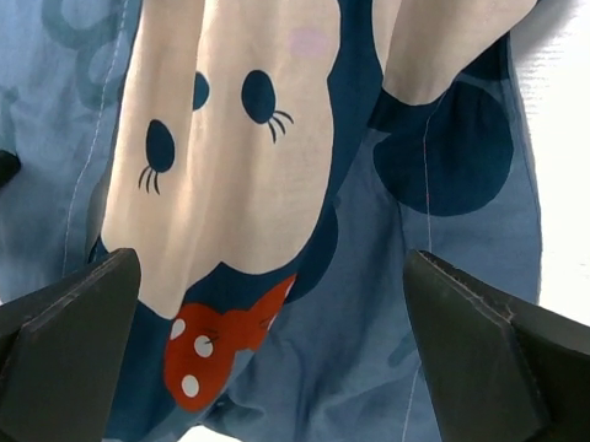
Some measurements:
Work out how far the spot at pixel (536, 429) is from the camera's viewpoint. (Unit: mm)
77
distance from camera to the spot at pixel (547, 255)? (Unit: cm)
23.1
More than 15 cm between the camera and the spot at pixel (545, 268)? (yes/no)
yes
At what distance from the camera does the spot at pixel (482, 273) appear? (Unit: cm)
22.8
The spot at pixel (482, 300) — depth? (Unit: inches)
4.0
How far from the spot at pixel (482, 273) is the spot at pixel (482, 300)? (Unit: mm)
136
